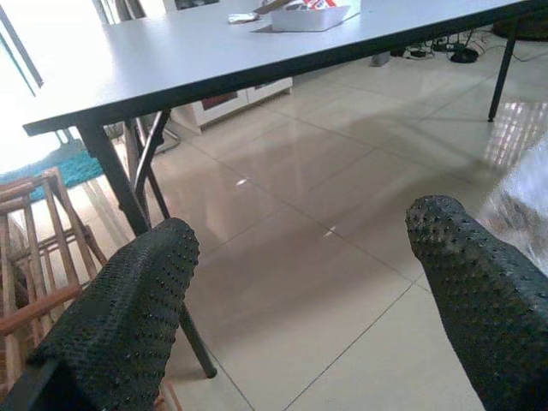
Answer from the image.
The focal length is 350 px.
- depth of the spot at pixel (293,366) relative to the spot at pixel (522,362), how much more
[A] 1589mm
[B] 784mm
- [B] 784mm
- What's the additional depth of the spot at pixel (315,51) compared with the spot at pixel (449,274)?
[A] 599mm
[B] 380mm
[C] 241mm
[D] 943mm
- [B] 380mm
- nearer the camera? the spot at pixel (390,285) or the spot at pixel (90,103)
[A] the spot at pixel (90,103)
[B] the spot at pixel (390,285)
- [A] the spot at pixel (90,103)
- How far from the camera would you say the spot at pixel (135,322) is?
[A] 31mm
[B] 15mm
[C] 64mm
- [C] 64mm
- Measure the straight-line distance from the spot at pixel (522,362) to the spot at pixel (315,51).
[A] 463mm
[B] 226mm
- [A] 463mm
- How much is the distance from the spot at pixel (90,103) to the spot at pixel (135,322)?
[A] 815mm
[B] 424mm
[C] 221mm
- [B] 424mm
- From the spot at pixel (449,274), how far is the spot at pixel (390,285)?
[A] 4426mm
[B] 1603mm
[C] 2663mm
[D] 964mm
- [D] 964mm
